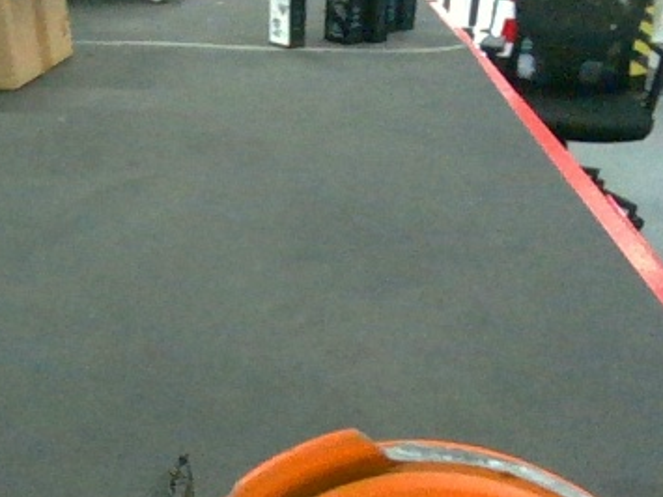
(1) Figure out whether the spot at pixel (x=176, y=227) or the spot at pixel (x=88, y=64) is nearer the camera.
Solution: The spot at pixel (x=176, y=227)
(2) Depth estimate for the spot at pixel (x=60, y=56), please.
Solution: ~1343 mm
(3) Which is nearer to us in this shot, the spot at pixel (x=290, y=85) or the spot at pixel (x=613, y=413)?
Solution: The spot at pixel (x=613, y=413)
